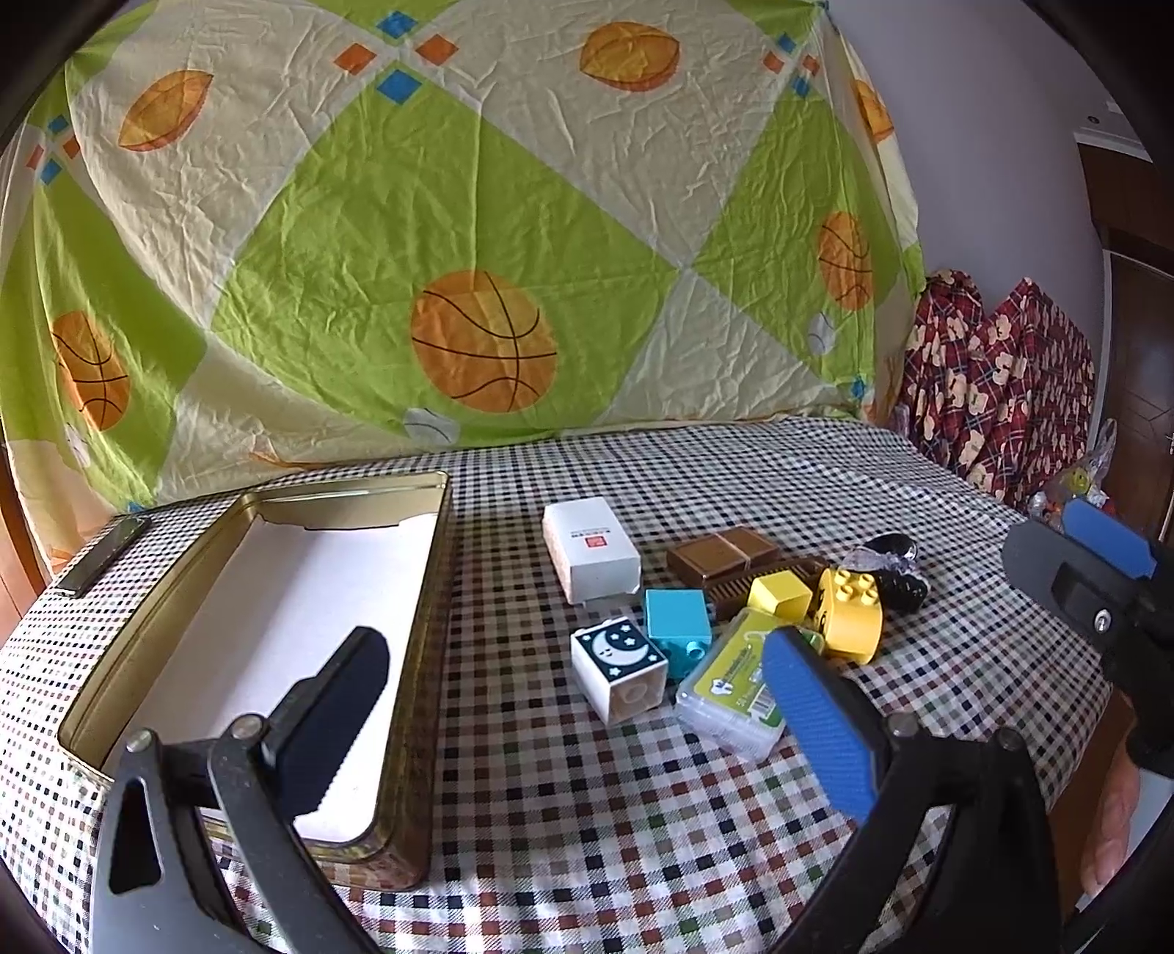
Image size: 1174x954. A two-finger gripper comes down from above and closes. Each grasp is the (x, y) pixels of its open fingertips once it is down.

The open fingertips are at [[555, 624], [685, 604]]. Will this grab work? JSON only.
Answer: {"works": false, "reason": "blocked"}

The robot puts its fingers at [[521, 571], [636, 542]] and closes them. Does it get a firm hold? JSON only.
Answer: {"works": true}

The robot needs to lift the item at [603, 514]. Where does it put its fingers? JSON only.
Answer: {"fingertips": [[525, 561], [642, 565]]}

